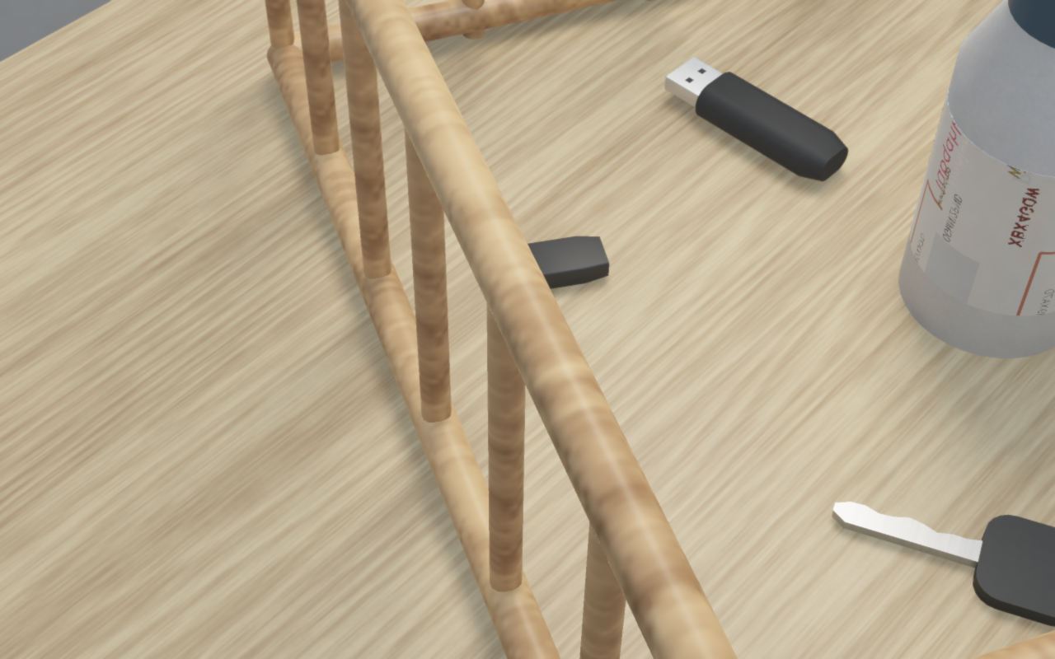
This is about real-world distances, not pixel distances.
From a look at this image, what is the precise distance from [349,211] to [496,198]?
0.135 m

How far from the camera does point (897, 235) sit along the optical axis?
400 mm

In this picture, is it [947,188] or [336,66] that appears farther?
[336,66]

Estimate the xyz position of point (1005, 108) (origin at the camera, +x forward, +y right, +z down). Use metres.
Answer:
(0.326, 0.098, -0.045)

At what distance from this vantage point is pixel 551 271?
382 mm

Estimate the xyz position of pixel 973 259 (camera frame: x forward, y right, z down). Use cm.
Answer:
(35.4, 9.9, -1.6)

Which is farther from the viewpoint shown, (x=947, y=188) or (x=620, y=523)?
(x=947, y=188)

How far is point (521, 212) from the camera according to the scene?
40.4 centimetres

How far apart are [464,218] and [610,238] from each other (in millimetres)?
146

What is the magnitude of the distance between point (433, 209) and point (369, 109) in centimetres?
4.7

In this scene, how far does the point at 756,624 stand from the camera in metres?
0.325

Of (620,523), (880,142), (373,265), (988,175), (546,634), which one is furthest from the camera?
(880,142)

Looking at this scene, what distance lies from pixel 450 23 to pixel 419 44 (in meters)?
0.161

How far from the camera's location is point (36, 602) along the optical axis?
326 millimetres

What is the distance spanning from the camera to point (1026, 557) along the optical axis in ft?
1.090

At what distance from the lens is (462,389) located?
36.5 centimetres

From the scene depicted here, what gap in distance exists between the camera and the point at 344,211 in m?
0.388
